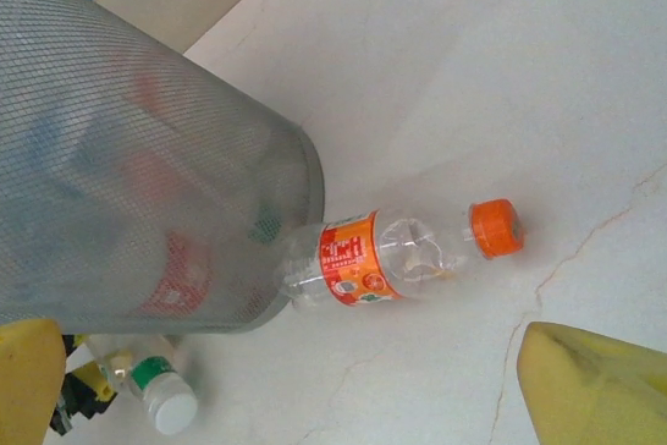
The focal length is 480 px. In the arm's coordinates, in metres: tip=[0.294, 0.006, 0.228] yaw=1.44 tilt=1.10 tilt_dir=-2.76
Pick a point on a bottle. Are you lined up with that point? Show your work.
Bottle: pixel (382, 254)
Where the gripper would land if it went straight down: (595, 370)
Gap right in the image ≈ -0.082 m
Gap up in the image ≈ 0.063 m
Image right, in the arm's axes = (cos(yaw), sin(yaw)) = (cos(1.44), sin(1.44)) = (0.130, 0.991)
Image up, in the arm's axes = (-sin(yaw), cos(yaw)) = (-0.991, 0.130)
Move = gap right × image right + gap up × image up = -0.082 × (0.130, 0.991) + 0.063 × (-0.991, 0.130) = (-0.073, -0.073) m
Goal = tip + move = (0.294, 0.006) + (-0.073, -0.073) = (0.221, -0.067) m
Length of the move = √((-0.073)² + (-0.073)²) = 0.103 m
Lined up (within 0.02 m)? 0.103 ≥ 0.02, so no
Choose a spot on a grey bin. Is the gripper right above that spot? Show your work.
Grey bin: pixel (133, 190)
Where the gripper would land if it went straight down: (595, 370)
Gap right in the image ≈ -0.184 m
Gap up in the image ≈ 0.100 m
Image right, in the arm's axes = (cos(yaw), sin(yaw)) = (cos(1.44), sin(1.44)) = (0.130, 0.991)
Image up, in the arm's axes = (-sin(yaw), cos(yaw)) = (-0.991, 0.130)
Move = gap right × image right + gap up × image up = -0.184 × (0.130, 0.991) + 0.100 × (-0.991, 0.130) = (-0.123, -0.169) m
Goal = tip + move = (0.294, 0.006) + (-0.123, -0.169) = (0.171, -0.163) m
Length of the move = √((-0.123)² + (-0.169)²) = 0.209 m
Lined up (within 0.02 m)? 0.209 ≥ 0.02, so no
